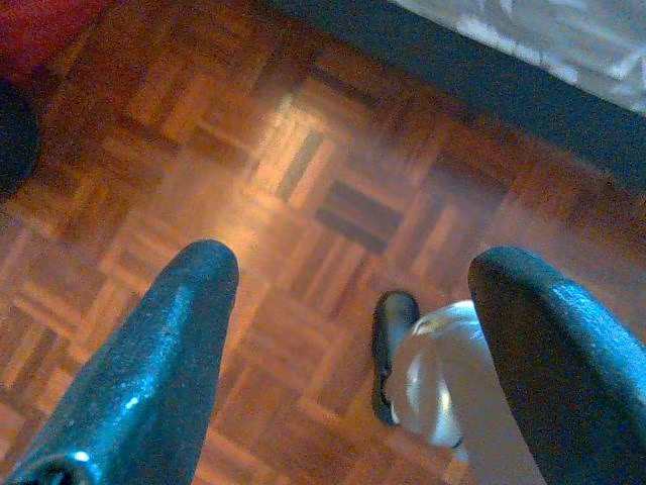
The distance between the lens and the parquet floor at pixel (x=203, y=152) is 69.0 centimetres.
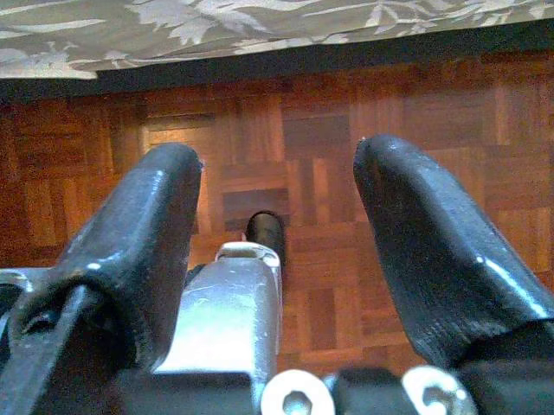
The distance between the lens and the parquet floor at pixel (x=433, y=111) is 67.9 centimetres.
